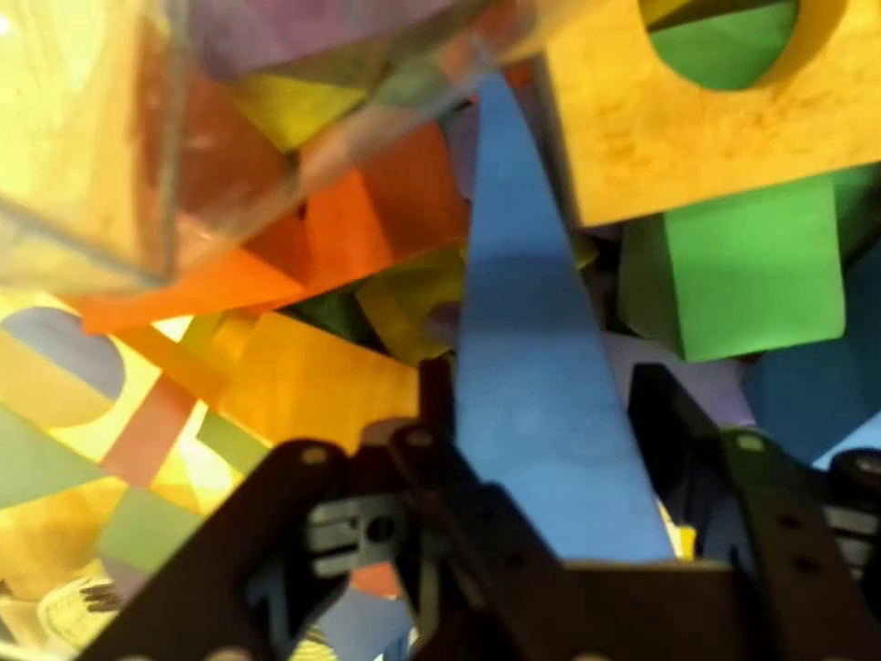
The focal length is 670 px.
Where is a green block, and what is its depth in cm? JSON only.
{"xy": [731, 285], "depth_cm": 15.7}
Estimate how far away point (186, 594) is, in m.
0.085
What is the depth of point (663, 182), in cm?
14.6
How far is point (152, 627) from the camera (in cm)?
8.0
